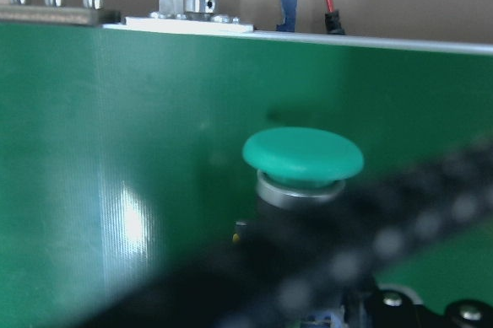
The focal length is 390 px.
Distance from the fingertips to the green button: 57 millimetres.
